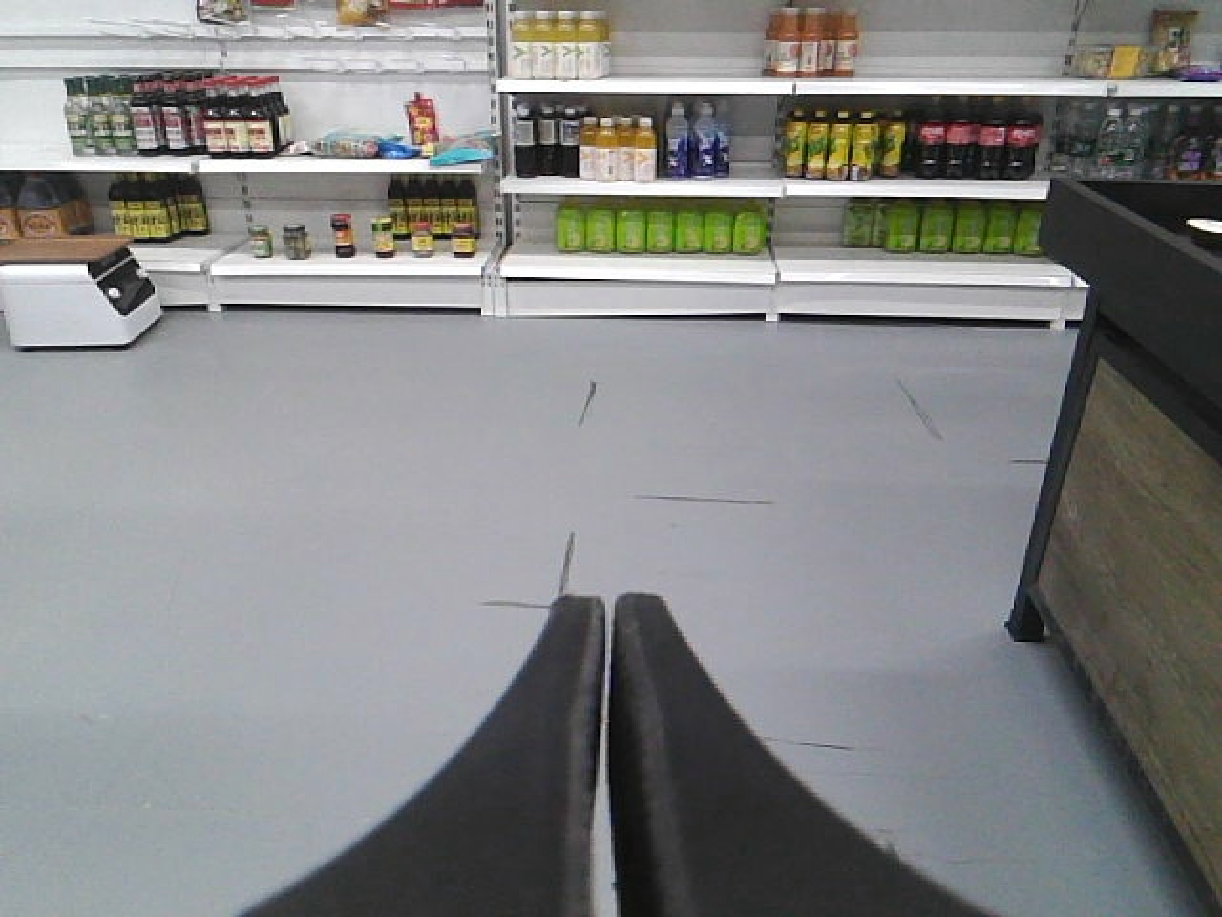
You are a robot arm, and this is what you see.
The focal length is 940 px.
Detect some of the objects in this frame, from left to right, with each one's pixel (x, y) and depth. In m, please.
1. small glass jar: [260, 237], 3.232 m
2. small glass jar: [296, 239], 3.174 m
3. small glass jar: [344, 247], 3.211 m
4. small glass jar: [382, 226], 3.193 m
5. small glass jar: [422, 243], 3.216 m
6. small glass jar: [463, 237], 3.242 m
7. orange juice bottle: [543, 50], 2.922 m
8. green bottle: [569, 218], 3.215 m
9. green bottle: [600, 224], 3.219 m
10. orange juice bottle: [606, 155], 3.000 m
11. orange juice bottle: [646, 153], 2.983 m
12. green bottle: [661, 218], 3.201 m
13. green bottle: [690, 218], 3.199 m
14. green bottle: [860, 214], 3.279 m
15. green bottle: [902, 216], 3.197 m
16. green bottle: [938, 216], 3.184 m
17. green bottle: [970, 222], 3.180 m
18. green bottle: [1001, 214], 3.158 m
19. black checkout counter: [1123, 564], 1.263 m

